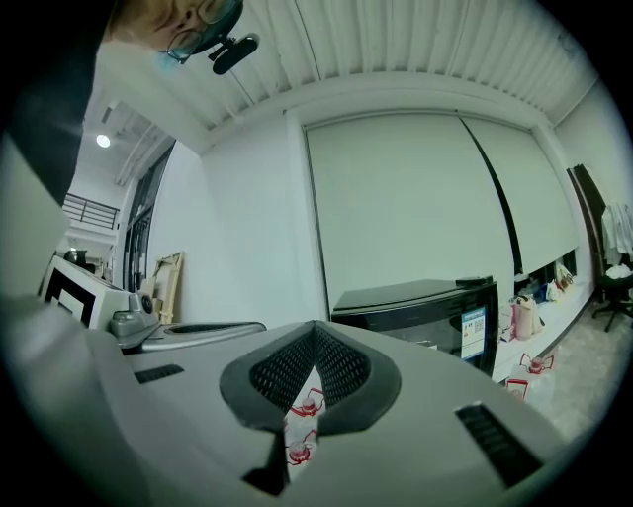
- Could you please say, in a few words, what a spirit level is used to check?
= Whether a surface is level
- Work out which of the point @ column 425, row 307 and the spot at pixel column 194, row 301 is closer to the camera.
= point @ column 425, row 307
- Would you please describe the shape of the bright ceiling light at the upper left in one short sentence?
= The bright ceiling light looks round.
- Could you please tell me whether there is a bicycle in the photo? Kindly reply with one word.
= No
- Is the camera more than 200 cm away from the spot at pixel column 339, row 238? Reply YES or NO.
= NO.
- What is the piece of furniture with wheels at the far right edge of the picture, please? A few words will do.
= An office chair
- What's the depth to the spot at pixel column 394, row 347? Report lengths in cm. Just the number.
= 7.1
